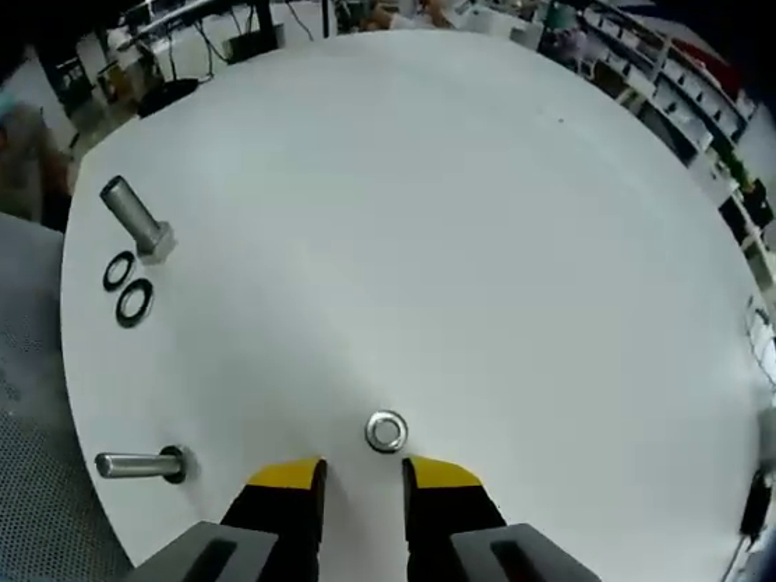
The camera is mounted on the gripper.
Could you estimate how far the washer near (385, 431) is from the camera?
The camera is 13.1 cm from the washer near (385, 431).

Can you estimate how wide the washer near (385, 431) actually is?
Probably around 2.0 cm.

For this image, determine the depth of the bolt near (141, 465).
It's roughly 8.9 cm from the lens.

